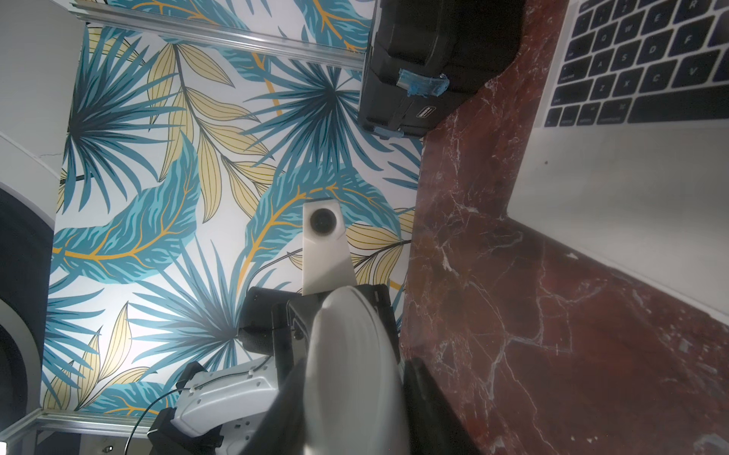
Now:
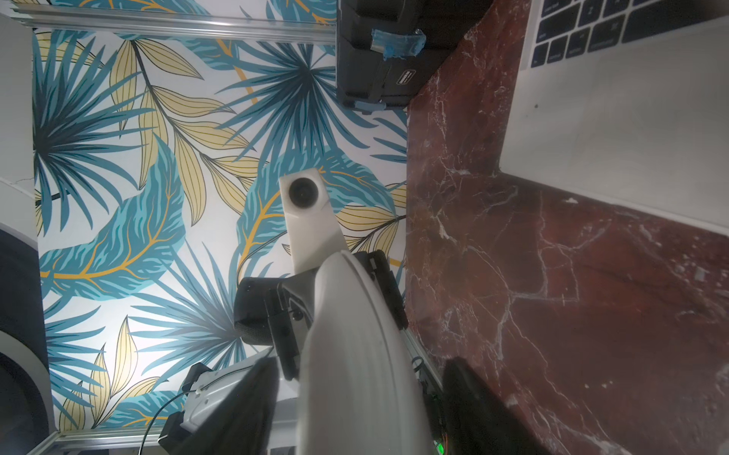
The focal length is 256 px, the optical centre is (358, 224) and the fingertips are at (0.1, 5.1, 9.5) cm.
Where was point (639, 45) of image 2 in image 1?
[644, 128]
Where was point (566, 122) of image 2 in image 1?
[572, 183]
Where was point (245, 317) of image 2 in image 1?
[249, 325]
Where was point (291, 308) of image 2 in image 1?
[293, 327]
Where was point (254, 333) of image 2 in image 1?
[256, 342]
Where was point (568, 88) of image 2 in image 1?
[577, 153]
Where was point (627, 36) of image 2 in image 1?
[632, 118]
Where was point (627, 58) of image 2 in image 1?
[632, 137]
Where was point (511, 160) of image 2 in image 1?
[519, 208]
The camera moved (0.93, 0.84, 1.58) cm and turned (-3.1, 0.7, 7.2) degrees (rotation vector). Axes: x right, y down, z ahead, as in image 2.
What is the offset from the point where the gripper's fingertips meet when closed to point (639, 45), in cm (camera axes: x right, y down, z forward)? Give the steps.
Match in image 1: (644, 128)
Lens distortion: small, but non-square pixels can throw off triangulation
Depth ≈ 15.8 cm
Right of the camera ≈ 17.5 cm
Down from the camera ≈ -10.3 cm
From the fingertips = (right, down, depth) - fingertips = (17.5, -10.3, 15.8) - (0.1, 5.1, 9.5) = (17.4, -15.4, 6.3) cm
Between the fingers? no
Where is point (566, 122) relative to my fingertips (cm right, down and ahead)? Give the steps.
Match in image 1: (572, 183)
Lens distortion: small, but non-square pixels can throw off triangulation
Depth ≈ 20.9 cm
Right of the camera ≈ 17.0 cm
Down from the camera ≈ -7.7 cm
From the fingertips = (right, down, depth) - fingertips = (17.0, -7.7, 20.9) - (0.1, 5.1, 9.5) = (16.9, -12.8, 11.4) cm
Between the fingers? no
